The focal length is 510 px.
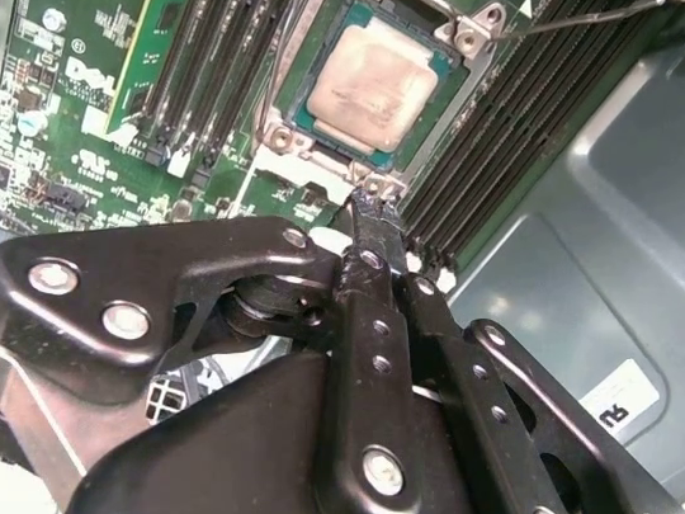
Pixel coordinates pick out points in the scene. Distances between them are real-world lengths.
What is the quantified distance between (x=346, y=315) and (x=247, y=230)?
30 millimetres

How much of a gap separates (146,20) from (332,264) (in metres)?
0.110

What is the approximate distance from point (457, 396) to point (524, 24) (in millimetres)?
168

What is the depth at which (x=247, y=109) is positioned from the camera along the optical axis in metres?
0.211

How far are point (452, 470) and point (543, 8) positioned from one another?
185 mm

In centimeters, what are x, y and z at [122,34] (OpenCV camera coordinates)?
(-8.7, -8.7, 19.4)

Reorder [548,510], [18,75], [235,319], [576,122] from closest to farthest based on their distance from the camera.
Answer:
[548,510] → [235,319] → [18,75] → [576,122]

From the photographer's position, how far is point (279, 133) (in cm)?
21.0

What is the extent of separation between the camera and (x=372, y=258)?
0.126 meters

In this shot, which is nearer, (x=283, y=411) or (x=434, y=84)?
(x=283, y=411)

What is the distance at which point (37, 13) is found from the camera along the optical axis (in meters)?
0.188

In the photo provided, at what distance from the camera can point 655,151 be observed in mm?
189

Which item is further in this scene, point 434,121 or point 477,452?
point 434,121

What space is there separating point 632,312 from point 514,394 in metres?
0.084

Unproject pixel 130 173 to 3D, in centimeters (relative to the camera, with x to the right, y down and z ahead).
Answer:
(-9.7, -3.8, 22.6)

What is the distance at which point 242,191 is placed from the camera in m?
0.233

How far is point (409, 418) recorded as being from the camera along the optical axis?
0.242 feet

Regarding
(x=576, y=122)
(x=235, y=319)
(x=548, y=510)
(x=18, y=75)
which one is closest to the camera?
(x=548, y=510)

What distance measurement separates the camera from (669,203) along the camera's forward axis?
0.174 m

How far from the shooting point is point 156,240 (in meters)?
0.088

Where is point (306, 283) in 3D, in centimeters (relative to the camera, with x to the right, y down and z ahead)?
(-0.8, 0.6, 10.9)

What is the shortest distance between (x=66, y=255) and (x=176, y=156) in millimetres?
141
